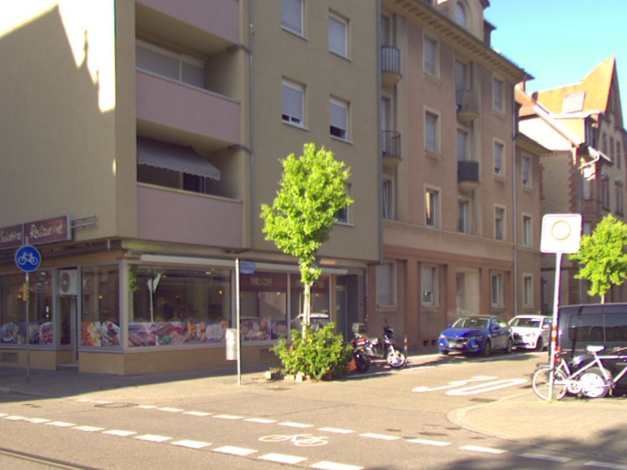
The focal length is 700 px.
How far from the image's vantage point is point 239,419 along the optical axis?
989 cm

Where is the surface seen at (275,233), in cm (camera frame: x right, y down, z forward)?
(-95, -3, 1737)

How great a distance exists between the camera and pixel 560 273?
45.6 meters

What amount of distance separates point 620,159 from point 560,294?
14456 mm

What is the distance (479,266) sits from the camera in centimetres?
3358

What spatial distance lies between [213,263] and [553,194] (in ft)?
108

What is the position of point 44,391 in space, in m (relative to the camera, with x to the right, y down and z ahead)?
(-5.78, 3.25, 14.44)

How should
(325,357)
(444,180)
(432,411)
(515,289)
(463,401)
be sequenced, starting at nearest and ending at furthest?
(432,411) → (463,401) → (325,357) → (444,180) → (515,289)

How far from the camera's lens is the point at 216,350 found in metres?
19.4

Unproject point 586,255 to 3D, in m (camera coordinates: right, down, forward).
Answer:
(14.02, 1.11, 37.07)

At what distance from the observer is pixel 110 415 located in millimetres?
10456

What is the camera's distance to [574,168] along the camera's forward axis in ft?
150

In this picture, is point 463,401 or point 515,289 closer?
point 463,401

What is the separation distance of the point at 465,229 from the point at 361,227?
1081cm

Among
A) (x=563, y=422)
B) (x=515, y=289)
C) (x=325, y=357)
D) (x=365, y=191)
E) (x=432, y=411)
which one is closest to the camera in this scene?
(x=563, y=422)

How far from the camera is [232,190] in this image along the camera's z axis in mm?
20017

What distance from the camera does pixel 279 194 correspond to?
21.0m

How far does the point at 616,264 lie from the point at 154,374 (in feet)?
87.3

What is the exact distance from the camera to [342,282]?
1009 inches

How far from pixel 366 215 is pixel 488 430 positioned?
15.7m

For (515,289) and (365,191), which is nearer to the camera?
(365,191)

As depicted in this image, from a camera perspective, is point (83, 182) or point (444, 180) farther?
point (444, 180)

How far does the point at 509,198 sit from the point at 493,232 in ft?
9.27
